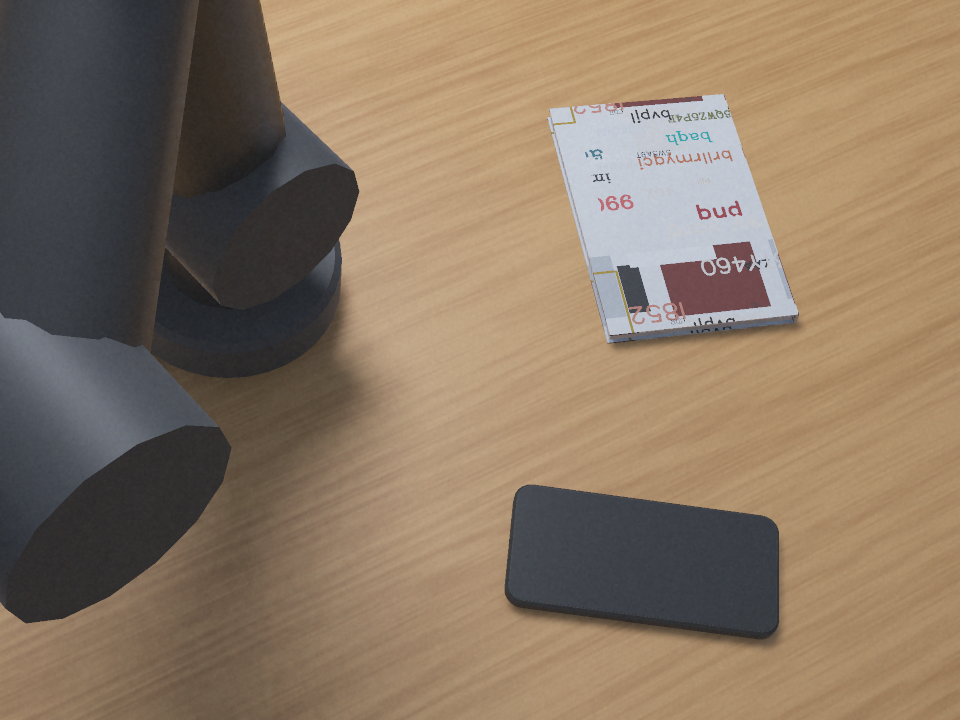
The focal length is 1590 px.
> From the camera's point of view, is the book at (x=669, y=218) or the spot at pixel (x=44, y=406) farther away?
The book at (x=669, y=218).
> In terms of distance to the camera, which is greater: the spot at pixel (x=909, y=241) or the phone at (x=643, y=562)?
The spot at pixel (x=909, y=241).
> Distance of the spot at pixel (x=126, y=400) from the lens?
551 mm.
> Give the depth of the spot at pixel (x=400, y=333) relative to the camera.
941 mm.
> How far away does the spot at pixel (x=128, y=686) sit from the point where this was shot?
815 mm.
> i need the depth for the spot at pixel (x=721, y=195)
1006 mm.
